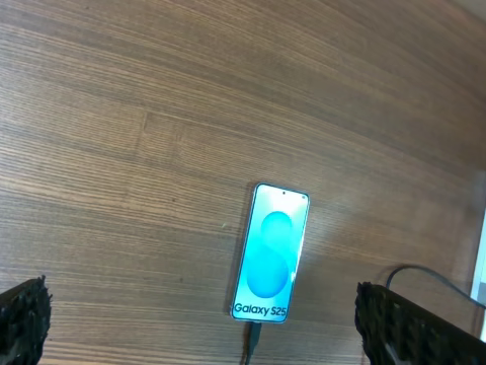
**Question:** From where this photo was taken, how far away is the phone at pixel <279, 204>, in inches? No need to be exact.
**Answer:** about 14 in

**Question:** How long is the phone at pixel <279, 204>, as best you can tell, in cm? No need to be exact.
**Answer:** about 14 cm

